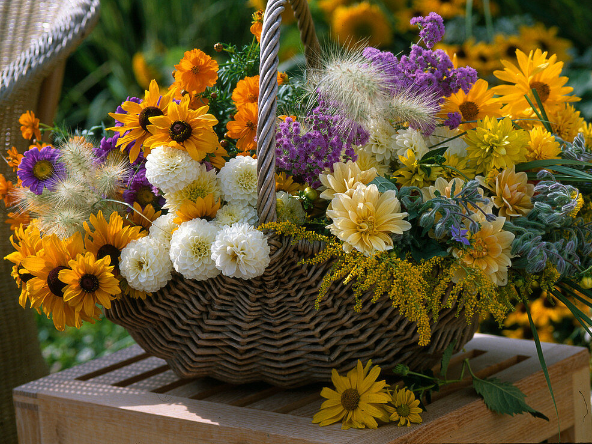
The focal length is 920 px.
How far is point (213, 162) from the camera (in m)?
1.01
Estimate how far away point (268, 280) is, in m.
0.94
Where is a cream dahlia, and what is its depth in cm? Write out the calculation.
Position in the image: (367, 219)
Endpoints: (328, 215), (410, 224)
Apparent size = √((410 - 328)² + (224 - 215)²) = 82 px
Physical size ≈ 8.1 cm
Depth = focal length × physical size / apparent size = 920 × 8.1 / 82 = 90.9 cm
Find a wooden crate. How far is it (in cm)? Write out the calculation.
Position in the image: (287, 413)
Endpoints: (18, 410), (588, 398)
Apparent size = √((588 - 18)² + (410 - 398)²) = 570 px
Physical size ≈ 66.7 cm
Depth = focal length × physical size / apparent size = 920 × 66.7 / 570 = 107.7 cm
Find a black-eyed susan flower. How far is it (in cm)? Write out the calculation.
Position in the image: (139, 119)
Endpoints: (120, 148), (159, 89)
Apparent size = √((159 - 120)² + (148 - 89)²) = 71 px
Physical size ≈ 7.6 cm
Depth = focal length × physical size / apparent size = 920 × 7.6 / 71 = 98.5 cm
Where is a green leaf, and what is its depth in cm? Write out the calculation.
Position in the image: (503, 397)
Endpoints: (472, 381), (549, 420)
Apparent size = √((549 - 472)² + (420 - 381)²) = 86 px
Physical size ≈ 9.6 cm
Depth = focal length × physical size / apparent size = 920 × 9.6 / 86 = 102.7 cm
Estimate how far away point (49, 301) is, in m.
0.96
